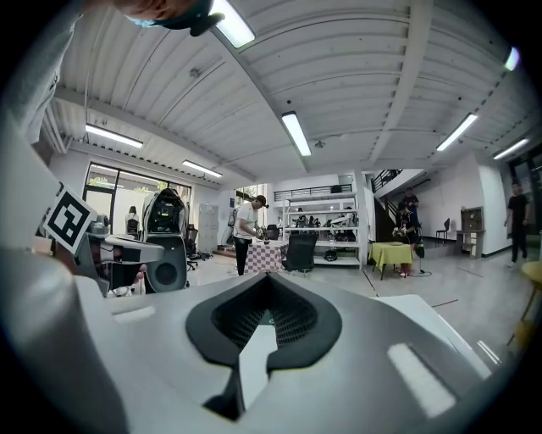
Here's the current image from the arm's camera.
> How far apart, point to point, are the point at (293,165) and the point at (290,167)?
[A] 0.06 m [B] 0.12 m
B
> I'd like to know the distance between the point at (329,128) and the point at (207,281).
[A] 3.89 m [B] 5.77 m [C] 2.63 m [D] 1.77 m
A
> By what amount is the point at (290,167) deeper than the point at (207,281)?
[A] 2.35 m [B] 1.64 m [C] 3.37 m
B
> I'm wondering how far the point at (357,220) is from the point at (320,160).
[A] 1.00 m [B] 1.99 m
B
> What's the depth to the point at (357,220)?
[A] 1.43 m [B] 3.09 m
B
